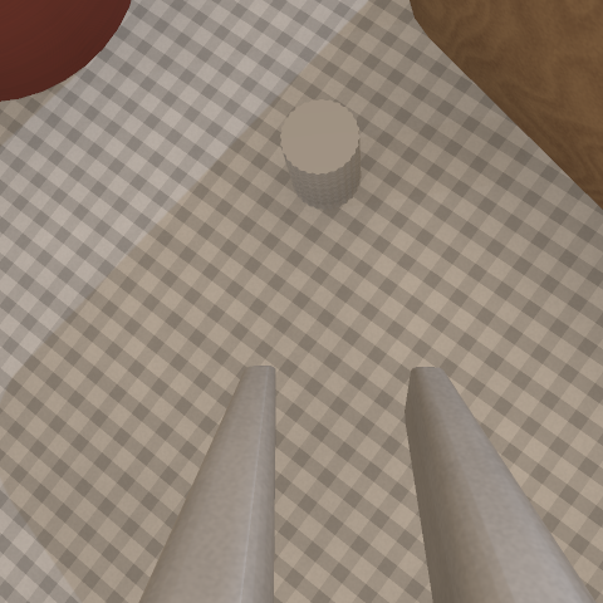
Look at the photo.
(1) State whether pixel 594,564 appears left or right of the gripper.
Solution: right
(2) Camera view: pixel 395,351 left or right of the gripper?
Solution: right
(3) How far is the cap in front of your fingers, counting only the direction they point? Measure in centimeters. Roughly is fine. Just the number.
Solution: 8
